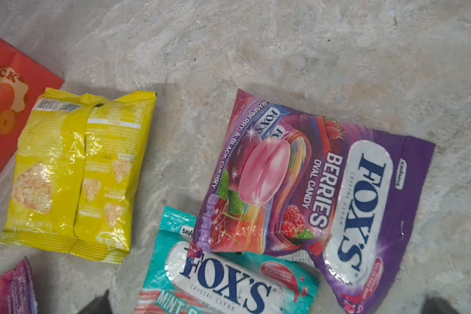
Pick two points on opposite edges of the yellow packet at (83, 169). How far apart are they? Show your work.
Physical span ≈ 11.8 cm
Edge pixels: (16, 157), (138, 179)
Apparent span = √((138 − 16)² + (179 − 157)²) = 124 px
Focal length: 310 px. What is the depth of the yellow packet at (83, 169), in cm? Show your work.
Depth = focal length × physical span ÷ apparent span = 310 × 11.8 ÷ 124 = 29.5 cm
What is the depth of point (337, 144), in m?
0.230
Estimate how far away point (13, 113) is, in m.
0.323
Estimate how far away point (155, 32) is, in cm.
34.7
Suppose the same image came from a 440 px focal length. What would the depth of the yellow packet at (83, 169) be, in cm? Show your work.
Depth = focal length × physical span ÷ apparent span = 440 × 11.8 ÷ 124 = 41.9 cm
